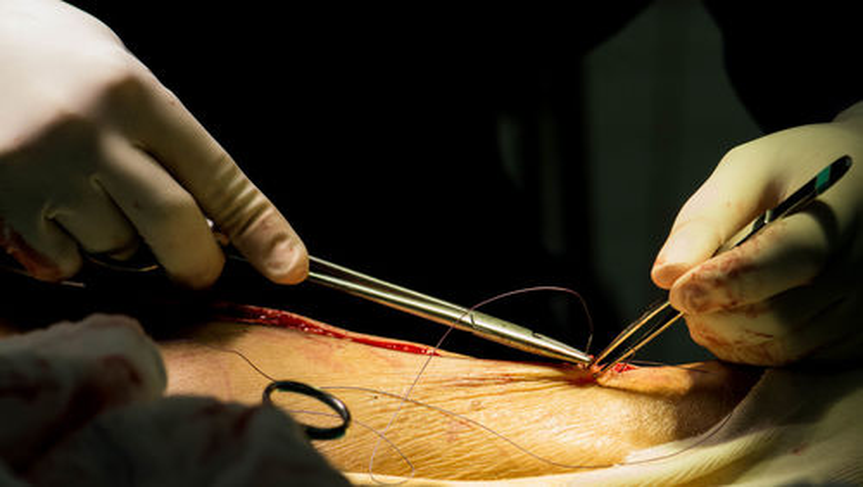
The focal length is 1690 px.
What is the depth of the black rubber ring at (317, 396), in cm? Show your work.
Edges: (273, 380), (342, 436)
Physical size ~ 3.0 cm
Size in pixels = sqrt((342 - 273)**2 + (436 - 380)**2) = 89 px
Distance = focal length * physical size / size in pixels = 1690 * 3.0 / 89 = 57.0 cm
